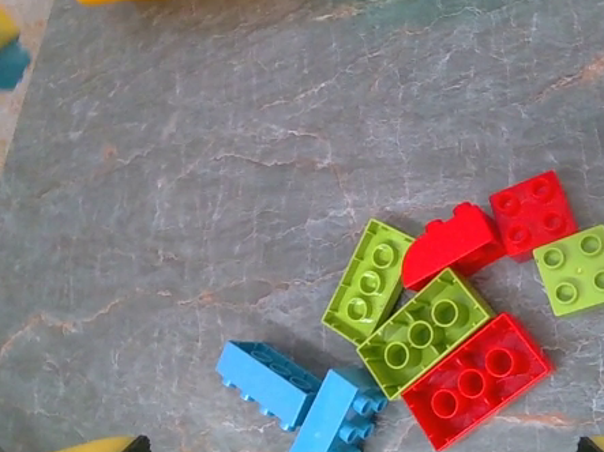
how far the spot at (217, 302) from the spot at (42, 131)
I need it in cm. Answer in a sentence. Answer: From the spot at (217, 302) to the spot at (42, 131) it is 30.1 cm.
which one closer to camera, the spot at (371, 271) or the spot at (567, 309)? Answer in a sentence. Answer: Measured from the camera, the closer of the spot at (371, 271) and the spot at (567, 309) is the spot at (567, 309).
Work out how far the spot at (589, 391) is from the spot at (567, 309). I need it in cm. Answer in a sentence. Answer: The spot at (589, 391) and the spot at (567, 309) are 4.0 cm apart.
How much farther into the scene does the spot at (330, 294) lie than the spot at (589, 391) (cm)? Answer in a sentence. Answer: The difference in camera distance, the spot at (330, 294) minus the spot at (589, 391), is 9.2 cm.
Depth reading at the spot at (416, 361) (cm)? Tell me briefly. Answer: The scene depth at the spot at (416, 361) is 25.2 cm.
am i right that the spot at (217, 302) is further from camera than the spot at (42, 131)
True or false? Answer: False.
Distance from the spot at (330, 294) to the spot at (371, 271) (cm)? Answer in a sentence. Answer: The 3D distance between the spot at (371, 271) and the spot at (330, 294) comes to 3.7 cm.
